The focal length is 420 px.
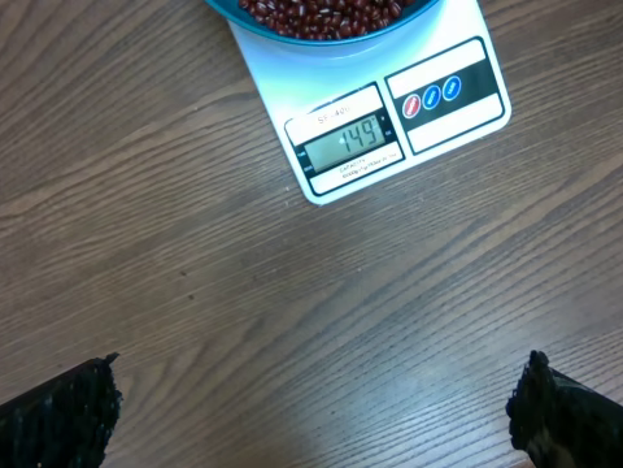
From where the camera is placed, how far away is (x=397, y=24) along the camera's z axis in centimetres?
23.2

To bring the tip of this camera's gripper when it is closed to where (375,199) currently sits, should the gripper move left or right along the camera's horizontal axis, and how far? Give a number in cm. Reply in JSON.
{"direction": "right", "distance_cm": 4.5}

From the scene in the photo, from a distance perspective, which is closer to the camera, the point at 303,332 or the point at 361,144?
the point at 361,144

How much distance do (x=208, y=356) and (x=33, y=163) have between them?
19.8 centimetres

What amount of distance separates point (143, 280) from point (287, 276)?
0.111 meters

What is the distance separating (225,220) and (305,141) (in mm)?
85

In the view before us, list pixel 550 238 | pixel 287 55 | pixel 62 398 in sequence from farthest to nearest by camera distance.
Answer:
pixel 550 238 > pixel 287 55 > pixel 62 398

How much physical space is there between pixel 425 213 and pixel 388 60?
0.358ft

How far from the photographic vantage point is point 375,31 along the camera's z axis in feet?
0.788

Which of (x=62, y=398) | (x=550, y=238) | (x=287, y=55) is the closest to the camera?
(x=62, y=398)

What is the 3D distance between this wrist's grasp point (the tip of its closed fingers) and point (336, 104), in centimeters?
22.4

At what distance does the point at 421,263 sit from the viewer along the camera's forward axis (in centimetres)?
31.2

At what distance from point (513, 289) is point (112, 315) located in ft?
1.011

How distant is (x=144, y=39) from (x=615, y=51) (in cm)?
33.3

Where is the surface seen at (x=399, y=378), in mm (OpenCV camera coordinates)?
(68, 112, 324)

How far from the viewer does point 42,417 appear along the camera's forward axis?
7.3 centimetres

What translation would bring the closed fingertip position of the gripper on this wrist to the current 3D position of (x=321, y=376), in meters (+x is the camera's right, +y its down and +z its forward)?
(0.006, 0.077, 0.233)

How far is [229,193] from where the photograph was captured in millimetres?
314

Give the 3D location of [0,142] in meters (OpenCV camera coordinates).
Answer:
(-0.233, -0.069, 0.320)

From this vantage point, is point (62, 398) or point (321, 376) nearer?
point (62, 398)

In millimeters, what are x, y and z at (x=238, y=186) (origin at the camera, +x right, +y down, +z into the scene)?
(-54, -35, 313)

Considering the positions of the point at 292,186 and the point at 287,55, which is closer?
the point at 287,55

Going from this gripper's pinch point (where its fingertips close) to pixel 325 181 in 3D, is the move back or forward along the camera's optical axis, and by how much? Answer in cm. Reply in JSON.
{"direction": "forward", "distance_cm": 19.8}

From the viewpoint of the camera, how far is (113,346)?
335 millimetres

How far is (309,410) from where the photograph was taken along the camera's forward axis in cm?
33.2

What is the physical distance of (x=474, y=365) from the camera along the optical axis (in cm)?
31.9

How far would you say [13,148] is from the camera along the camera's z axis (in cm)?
32.0
